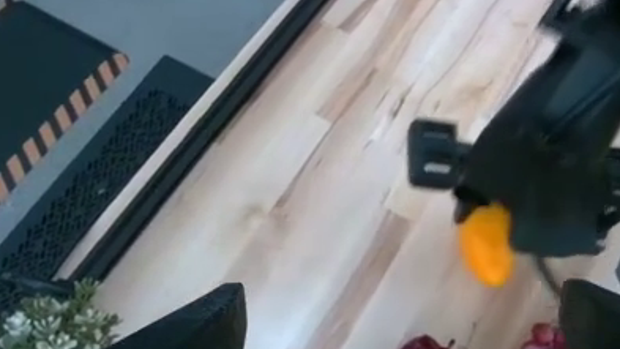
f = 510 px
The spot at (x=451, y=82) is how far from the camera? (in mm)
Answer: 591
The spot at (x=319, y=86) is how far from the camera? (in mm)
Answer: 595
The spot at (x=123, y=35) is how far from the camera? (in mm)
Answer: 1812
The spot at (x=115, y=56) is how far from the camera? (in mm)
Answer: 1754
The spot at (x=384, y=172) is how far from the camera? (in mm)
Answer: 541
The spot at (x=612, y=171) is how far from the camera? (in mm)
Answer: 364
